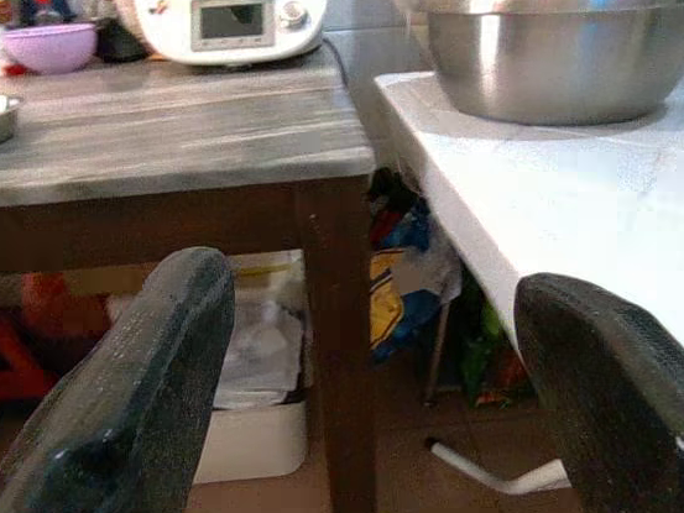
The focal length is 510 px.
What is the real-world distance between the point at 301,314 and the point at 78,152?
59.9cm

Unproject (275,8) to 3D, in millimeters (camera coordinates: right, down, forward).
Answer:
(-95, -353, 702)

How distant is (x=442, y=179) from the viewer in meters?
0.357

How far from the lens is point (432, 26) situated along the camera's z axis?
0.454 m

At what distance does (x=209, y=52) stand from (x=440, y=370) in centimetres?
76.4

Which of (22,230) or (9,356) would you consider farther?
(9,356)

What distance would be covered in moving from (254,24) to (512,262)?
60.0 cm

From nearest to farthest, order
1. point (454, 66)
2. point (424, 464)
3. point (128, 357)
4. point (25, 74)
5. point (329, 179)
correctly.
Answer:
1. point (128, 357)
2. point (329, 179)
3. point (454, 66)
4. point (25, 74)
5. point (424, 464)

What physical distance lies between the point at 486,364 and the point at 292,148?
707 mm

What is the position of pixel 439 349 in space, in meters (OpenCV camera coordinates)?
(0.196, 0.186, 1.008)

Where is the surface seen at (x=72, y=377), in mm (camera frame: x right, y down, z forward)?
(-35, 16, 65)

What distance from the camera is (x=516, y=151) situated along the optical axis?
38.2 centimetres

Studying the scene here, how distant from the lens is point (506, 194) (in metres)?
0.312

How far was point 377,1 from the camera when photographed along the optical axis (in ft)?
3.209

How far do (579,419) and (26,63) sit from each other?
960 millimetres

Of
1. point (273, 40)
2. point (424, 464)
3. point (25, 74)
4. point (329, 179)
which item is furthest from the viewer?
point (424, 464)

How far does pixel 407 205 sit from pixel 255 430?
0.561 m

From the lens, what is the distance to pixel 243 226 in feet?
1.393

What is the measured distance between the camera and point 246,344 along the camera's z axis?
88.5 cm

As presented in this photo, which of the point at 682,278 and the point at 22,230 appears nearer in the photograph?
the point at 682,278

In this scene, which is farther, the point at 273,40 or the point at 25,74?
the point at 25,74

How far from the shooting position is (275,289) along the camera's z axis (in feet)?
3.309

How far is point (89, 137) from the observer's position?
1.537 ft
